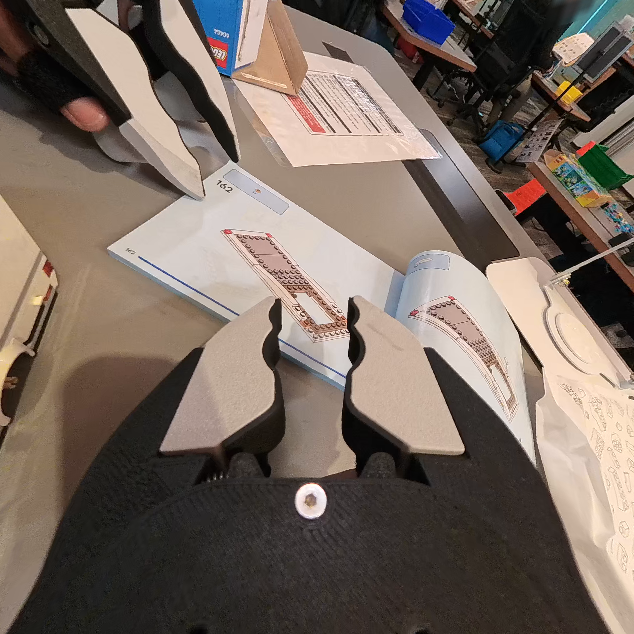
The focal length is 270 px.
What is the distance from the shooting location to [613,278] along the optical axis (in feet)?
3.802

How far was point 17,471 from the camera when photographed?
106 mm

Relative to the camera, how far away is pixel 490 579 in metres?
0.041

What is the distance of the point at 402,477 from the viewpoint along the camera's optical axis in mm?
67

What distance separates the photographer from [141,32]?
16.7 centimetres

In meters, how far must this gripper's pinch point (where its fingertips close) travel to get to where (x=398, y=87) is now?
0.545

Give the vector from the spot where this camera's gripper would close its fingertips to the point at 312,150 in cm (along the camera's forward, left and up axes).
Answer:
(14.2, 0.3, 17.1)

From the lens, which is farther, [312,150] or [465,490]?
[312,150]

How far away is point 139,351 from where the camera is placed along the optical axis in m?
0.141

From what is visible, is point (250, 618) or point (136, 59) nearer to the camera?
point (250, 618)

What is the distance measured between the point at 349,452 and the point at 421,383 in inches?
4.00

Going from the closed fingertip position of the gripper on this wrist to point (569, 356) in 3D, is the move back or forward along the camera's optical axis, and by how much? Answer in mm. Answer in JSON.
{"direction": "forward", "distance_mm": 142}

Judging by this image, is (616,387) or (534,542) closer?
(534,542)

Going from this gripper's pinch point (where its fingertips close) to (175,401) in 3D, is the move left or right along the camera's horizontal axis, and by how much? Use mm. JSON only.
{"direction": "left", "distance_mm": 38}

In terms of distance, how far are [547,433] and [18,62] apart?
40.9 cm

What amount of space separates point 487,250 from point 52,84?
0.407 meters

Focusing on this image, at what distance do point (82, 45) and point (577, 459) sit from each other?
38.6cm

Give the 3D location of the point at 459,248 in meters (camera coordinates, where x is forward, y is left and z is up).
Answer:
(0.313, -0.168, 0.081)

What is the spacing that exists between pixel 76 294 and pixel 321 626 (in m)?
0.174

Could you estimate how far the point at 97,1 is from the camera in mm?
128

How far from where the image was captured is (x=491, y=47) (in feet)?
9.205

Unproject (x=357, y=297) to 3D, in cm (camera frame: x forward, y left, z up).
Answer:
(12.4, -1.9, 0.9)

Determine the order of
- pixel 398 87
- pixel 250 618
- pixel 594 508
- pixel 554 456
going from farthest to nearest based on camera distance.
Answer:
pixel 398 87 → pixel 554 456 → pixel 594 508 → pixel 250 618

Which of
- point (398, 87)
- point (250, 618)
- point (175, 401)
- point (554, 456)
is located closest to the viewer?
point (250, 618)

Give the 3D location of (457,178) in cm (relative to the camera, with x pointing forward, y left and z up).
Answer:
(40.3, -21.3, 21.0)

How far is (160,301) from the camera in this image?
6.14 inches

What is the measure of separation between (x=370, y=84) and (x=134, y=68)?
42.1 cm
